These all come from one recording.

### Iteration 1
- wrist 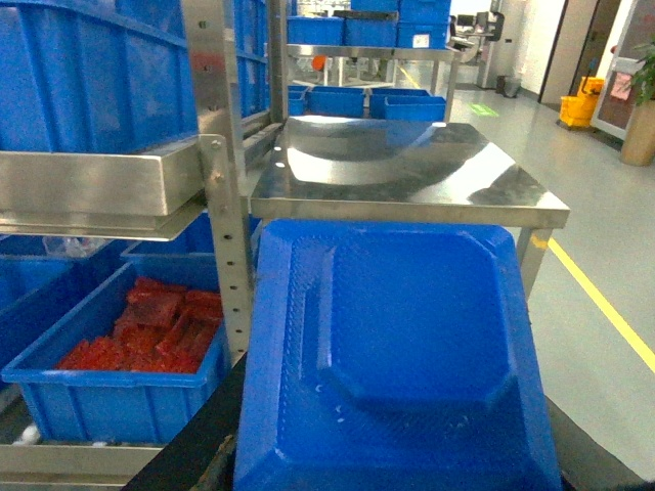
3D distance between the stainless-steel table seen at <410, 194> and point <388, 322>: 0.706 m
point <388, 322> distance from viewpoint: 0.063 m

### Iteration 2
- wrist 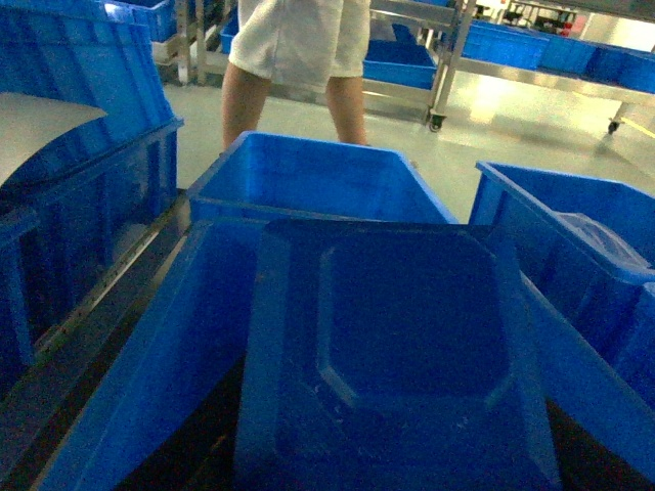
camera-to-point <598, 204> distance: 0.894 m
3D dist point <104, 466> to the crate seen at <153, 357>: 0.070 m

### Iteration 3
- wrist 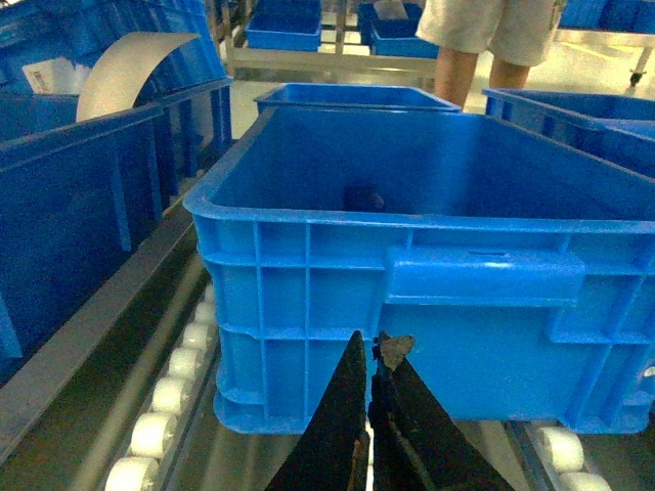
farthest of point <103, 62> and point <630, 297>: point <103, 62>
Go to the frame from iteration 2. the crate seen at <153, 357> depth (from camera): 0.247 m
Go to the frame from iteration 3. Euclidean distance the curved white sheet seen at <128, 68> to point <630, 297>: 0.570 m
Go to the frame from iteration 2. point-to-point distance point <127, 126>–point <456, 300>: 0.654 m
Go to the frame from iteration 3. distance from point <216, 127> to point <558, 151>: 0.696 m
